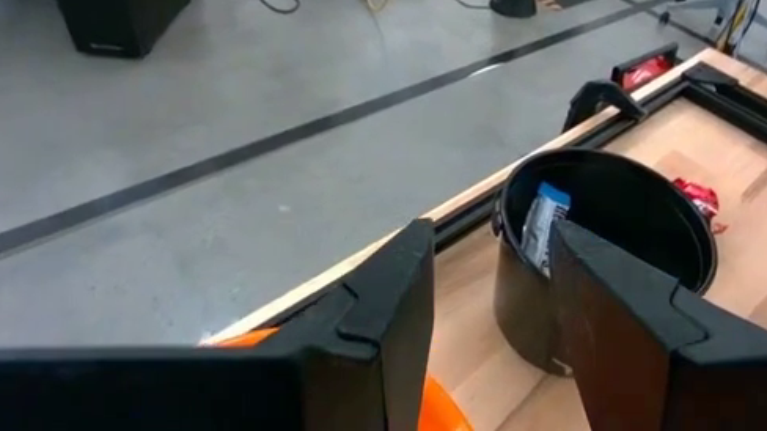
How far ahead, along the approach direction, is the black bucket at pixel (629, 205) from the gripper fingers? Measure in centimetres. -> 27
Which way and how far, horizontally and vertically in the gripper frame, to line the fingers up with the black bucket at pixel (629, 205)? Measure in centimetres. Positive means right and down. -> 13, 12
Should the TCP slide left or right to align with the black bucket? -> right
